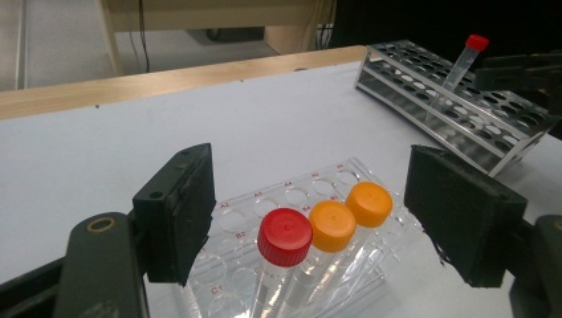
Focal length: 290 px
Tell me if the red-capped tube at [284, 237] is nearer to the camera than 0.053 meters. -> No.
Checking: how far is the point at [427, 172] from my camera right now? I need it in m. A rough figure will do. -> Roughly 0.09 meters.
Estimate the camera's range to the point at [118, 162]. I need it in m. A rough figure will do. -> Roughly 0.29 meters.
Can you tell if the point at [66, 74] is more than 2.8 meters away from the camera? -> No.
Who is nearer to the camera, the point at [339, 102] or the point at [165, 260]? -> The point at [165, 260].
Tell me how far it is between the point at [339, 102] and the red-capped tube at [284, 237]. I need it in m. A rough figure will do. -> Roughly 0.37 meters.
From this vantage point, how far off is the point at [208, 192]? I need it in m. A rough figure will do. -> Roughly 0.09 meters.
